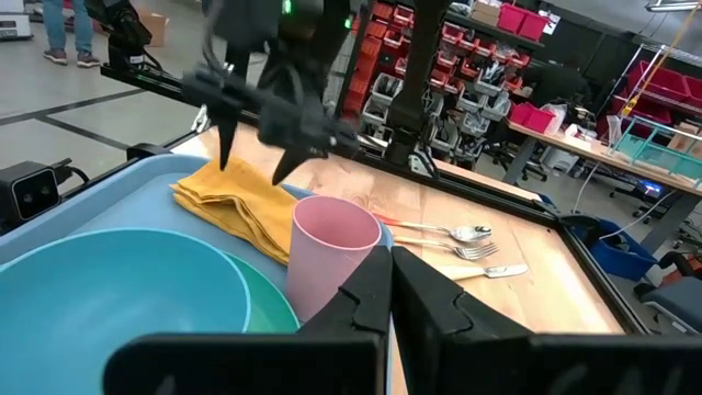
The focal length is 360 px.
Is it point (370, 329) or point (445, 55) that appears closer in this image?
point (370, 329)

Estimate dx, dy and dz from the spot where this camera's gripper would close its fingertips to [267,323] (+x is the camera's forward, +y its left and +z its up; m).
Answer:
(0.197, 0.084, -0.088)

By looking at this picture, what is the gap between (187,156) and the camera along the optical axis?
0.50 meters

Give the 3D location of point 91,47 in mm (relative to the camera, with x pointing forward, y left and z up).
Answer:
(2796, 2076, 1208)

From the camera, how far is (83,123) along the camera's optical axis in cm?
200.8

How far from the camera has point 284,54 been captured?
1.004 ft

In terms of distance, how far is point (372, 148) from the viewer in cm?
75.8

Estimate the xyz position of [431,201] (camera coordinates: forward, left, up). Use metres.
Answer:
(0.663, -0.148, -0.004)

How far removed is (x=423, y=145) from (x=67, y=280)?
0.61 meters

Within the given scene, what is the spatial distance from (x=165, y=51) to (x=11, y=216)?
3.72m

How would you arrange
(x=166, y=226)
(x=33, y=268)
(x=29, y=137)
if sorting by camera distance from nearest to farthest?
(x=33, y=268) → (x=166, y=226) → (x=29, y=137)

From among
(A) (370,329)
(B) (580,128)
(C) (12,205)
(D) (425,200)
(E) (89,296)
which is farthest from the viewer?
(B) (580,128)

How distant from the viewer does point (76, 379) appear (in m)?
0.23

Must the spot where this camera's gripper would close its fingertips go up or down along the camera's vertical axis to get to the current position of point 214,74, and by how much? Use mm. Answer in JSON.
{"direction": "up", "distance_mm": 132}

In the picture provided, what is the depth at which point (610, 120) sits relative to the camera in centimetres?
236.6

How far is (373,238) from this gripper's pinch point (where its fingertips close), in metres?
0.22

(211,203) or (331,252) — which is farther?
(211,203)

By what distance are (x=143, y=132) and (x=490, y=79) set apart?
6.725 feet

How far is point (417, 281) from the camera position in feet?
0.26

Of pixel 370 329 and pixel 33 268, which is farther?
pixel 33 268

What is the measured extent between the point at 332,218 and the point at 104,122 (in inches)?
91.22

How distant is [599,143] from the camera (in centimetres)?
228.1

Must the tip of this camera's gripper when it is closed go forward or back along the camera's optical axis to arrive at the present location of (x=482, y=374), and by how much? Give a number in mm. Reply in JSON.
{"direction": "back", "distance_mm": 65}

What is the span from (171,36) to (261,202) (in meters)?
4.07

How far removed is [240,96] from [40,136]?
82.40 inches

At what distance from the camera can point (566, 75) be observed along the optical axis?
2127 mm

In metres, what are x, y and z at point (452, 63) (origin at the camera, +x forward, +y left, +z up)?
(2.010, -0.569, 0.775)
